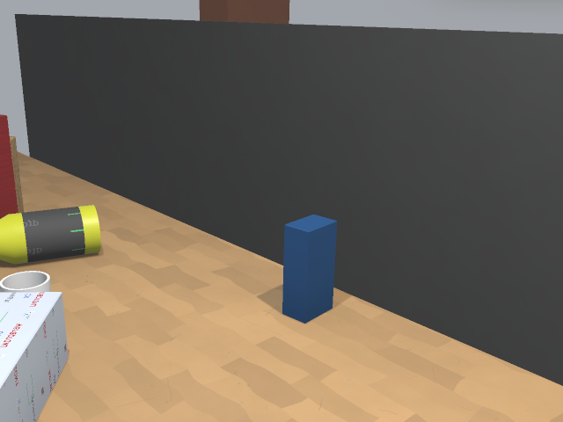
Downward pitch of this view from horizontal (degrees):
18
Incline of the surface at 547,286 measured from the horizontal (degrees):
90
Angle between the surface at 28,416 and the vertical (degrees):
0
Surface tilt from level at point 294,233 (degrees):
89
